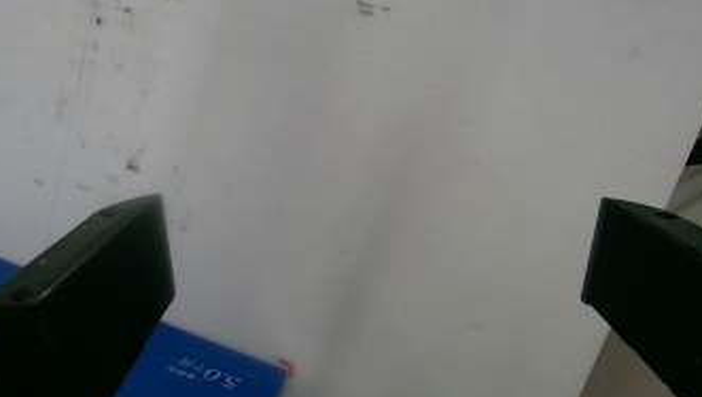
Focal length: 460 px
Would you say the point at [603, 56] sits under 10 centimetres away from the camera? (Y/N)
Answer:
N
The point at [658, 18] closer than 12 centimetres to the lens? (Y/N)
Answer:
N
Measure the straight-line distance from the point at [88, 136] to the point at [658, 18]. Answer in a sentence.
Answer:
They're about 28.3 centimetres apart.
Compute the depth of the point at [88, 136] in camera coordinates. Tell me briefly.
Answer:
24.0 centimetres.
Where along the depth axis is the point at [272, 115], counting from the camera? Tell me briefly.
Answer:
Roughly 23.0 centimetres from the viewpoint.
